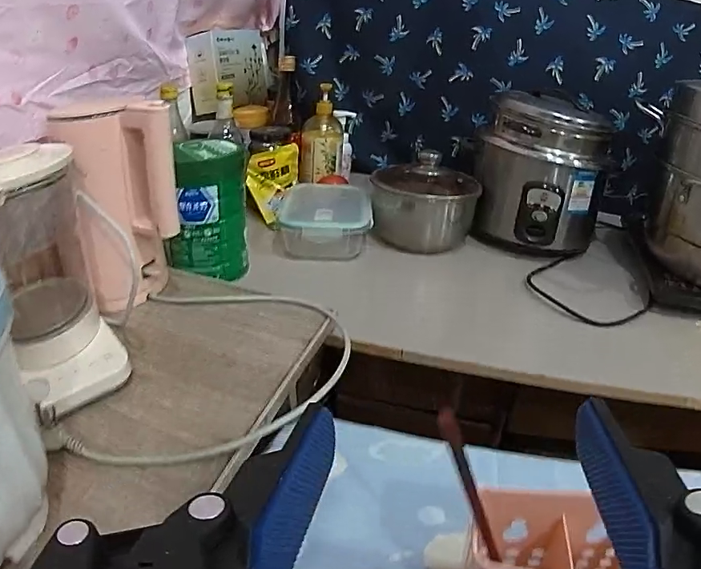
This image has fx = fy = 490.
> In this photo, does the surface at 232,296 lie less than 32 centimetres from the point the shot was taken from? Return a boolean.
False
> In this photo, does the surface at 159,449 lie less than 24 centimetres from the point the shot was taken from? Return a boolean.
False
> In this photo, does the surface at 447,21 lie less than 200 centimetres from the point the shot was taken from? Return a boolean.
True
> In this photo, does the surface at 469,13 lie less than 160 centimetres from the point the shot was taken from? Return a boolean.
True
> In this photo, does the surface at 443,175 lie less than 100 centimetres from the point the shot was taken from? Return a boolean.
True
